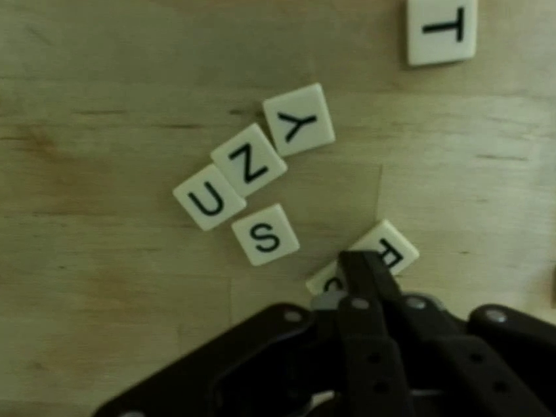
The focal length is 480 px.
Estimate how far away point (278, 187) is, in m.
0.165
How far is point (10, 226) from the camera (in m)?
0.178
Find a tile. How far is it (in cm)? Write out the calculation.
Pixel: (297, 113)
Edge pixels: (290, 91), (308, 149)
Span in the image = sqrt((308 - 290)^2 + (149 - 91)^2) = 61 px
True span ≈ 1.8 cm
Distance = focal length * true span / span in the image = 480 * 1.8 / 61 = 14.2 cm
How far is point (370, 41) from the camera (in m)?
0.143
